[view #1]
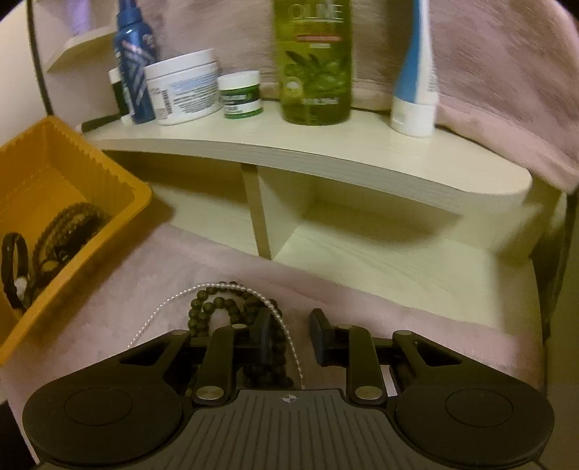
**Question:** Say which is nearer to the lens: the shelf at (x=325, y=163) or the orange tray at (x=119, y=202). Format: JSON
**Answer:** {"result": "shelf"}

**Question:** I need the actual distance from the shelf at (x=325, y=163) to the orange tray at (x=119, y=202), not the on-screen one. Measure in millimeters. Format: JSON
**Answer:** {"result_mm": 227}

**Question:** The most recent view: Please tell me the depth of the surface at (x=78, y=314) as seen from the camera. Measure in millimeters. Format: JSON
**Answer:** {"result_mm": 199}

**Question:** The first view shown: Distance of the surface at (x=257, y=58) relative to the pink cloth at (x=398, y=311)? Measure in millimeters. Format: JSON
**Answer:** {"result_mm": 242}

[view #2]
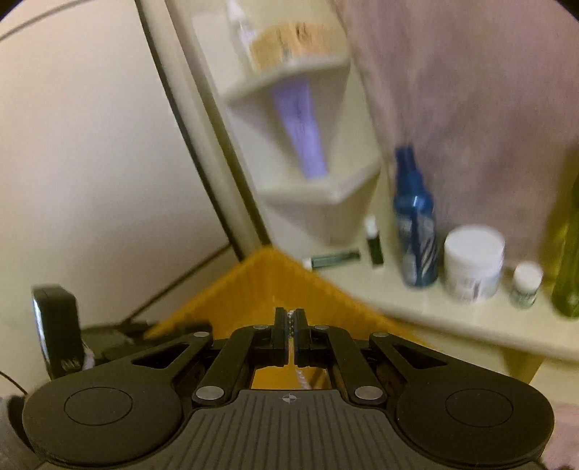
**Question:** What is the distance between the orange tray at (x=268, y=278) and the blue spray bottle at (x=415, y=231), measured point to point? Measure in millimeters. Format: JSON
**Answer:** {"result_mm": 221}

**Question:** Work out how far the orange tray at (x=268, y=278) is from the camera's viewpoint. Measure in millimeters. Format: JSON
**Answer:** {"result_mm": 400}

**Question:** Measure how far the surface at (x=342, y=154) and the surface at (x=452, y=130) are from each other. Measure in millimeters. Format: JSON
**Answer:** {"result_mm": 158}

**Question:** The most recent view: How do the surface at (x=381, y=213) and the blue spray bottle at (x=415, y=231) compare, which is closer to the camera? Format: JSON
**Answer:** {"result": "blue spray bottle at (x=415, y=231)"}

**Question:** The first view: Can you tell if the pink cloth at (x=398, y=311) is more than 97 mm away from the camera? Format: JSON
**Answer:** {"result": true}

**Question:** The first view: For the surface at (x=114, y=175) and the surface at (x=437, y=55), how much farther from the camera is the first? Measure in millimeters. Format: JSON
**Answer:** {"result_mm": 105}

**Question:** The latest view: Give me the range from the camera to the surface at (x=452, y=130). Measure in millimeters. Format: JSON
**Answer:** {"result_mm": 219}

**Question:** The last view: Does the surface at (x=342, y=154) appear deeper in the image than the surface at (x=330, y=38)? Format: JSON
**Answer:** {"result": true}

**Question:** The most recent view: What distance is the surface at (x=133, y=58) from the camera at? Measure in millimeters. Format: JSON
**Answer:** {"result_mm": 385}

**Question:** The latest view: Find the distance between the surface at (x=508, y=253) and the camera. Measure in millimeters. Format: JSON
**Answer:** {"result_mm": 235}

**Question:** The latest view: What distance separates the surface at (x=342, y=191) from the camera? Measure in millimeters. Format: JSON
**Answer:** {"result_mm": 277}

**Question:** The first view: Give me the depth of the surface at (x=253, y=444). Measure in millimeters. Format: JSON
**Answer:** {"result_mm": 41}

